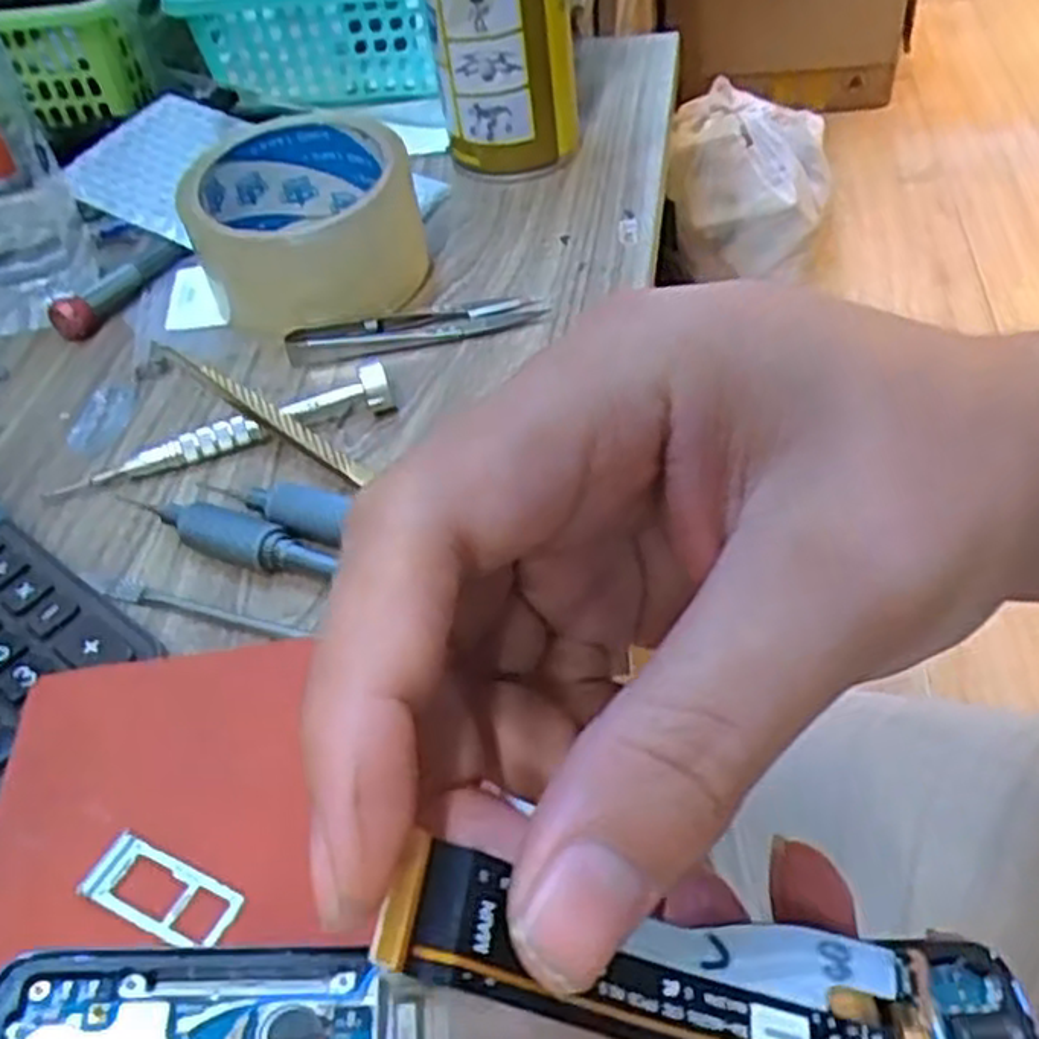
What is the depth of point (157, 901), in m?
0.218
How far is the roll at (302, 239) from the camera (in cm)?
45.0
